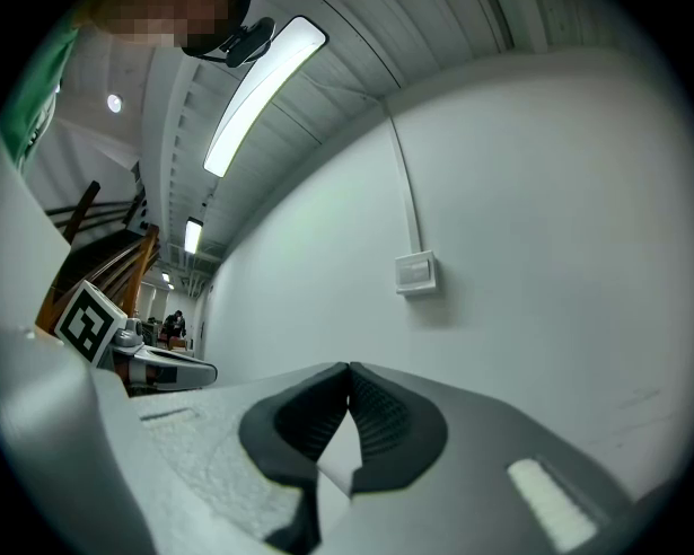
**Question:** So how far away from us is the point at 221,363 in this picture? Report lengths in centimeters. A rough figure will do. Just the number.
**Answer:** 125

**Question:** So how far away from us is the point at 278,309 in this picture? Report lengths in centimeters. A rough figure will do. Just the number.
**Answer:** 78

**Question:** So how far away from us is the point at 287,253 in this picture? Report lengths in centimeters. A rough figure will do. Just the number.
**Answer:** 89

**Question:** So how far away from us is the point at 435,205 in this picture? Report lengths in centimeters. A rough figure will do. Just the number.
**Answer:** 41

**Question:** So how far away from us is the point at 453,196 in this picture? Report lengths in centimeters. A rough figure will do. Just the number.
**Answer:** 38

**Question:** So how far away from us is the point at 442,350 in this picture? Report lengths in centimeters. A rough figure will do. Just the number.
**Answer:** 31

